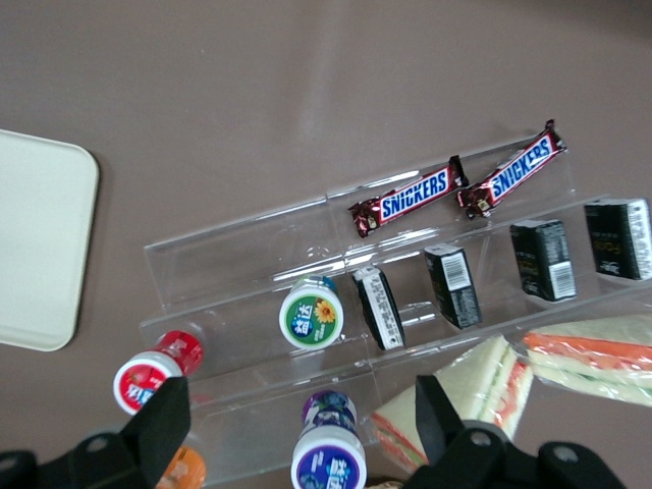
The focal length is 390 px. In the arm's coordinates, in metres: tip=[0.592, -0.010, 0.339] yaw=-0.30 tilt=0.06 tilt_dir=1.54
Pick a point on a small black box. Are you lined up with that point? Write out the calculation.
Small black box: pixel (451, 279)
Going straight down, the gripper lands at: (323, 292)
Gap right in the picture ≈ 0.116 m
Gap up in the picture ≈ 0.005 m
Picture right, in the arm's axes = (cos(yaw), sin(yaw)) = (cos(-0.30), sin(-0.30)) = (0.955, -0.296)
Picture up, in the arm's axes = (-sin(yaw), cos(yaw)) = (0.296, 0.955)
Move = gap right · picture right + gap up · picture up = 0.116 · (0.955, -0.296) + 0.005 · (0.296, 0.955) = (0.112, -0.030) m
New position = tip + move = (0.592, -0.010) + (0.112, -0.030) = (0.704, -0.040) m
Distance to move = √(0.112² + (-0.030)²) = 0.116 m
Lined up (within 0.02 m)? 0.116 ≥ 0.02, so no
